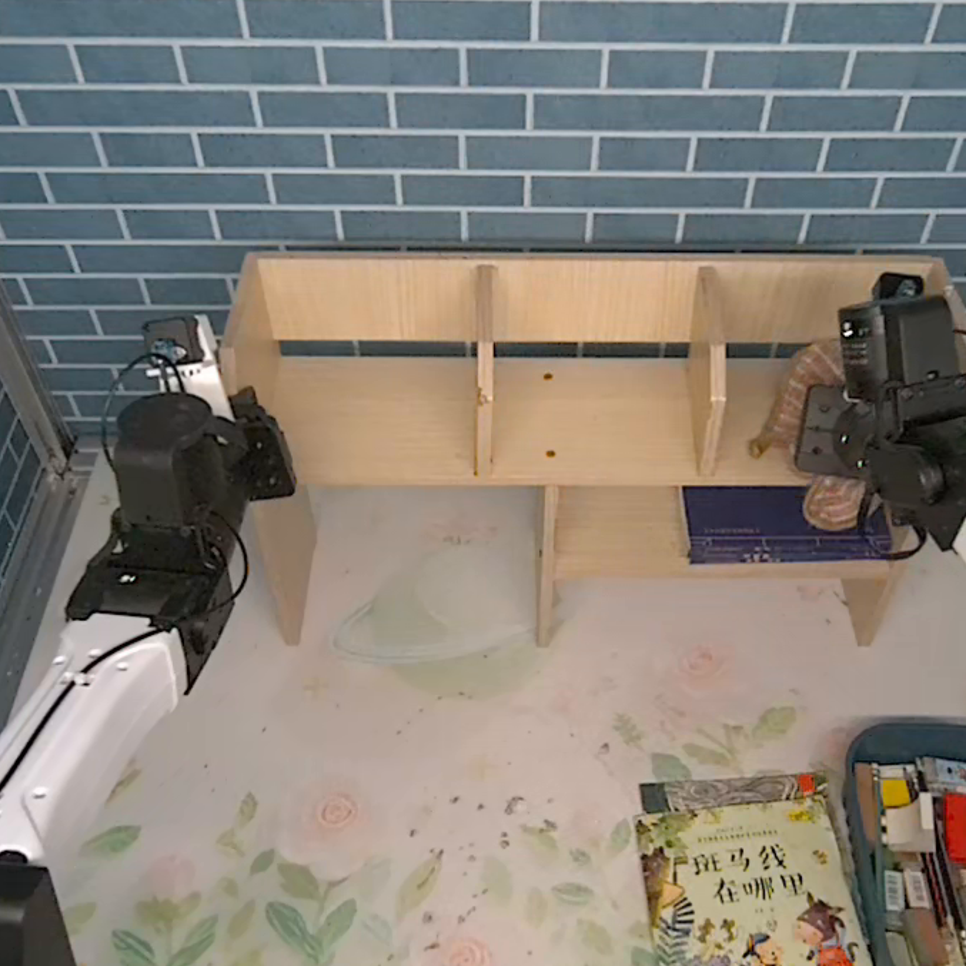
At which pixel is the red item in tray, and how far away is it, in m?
(963, 831), 0.903 m
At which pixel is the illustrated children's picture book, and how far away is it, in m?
(765, 951), 0.850 m
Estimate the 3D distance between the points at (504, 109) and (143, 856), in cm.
73.8
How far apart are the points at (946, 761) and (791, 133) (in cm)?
59.0
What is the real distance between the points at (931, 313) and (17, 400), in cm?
98.2
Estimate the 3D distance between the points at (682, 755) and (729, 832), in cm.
8.9
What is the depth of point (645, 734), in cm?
99.1
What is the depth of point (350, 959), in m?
0.860
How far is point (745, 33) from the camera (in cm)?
90.1
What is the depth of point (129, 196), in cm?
102.1
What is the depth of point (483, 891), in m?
0.897
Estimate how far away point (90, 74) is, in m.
0.931
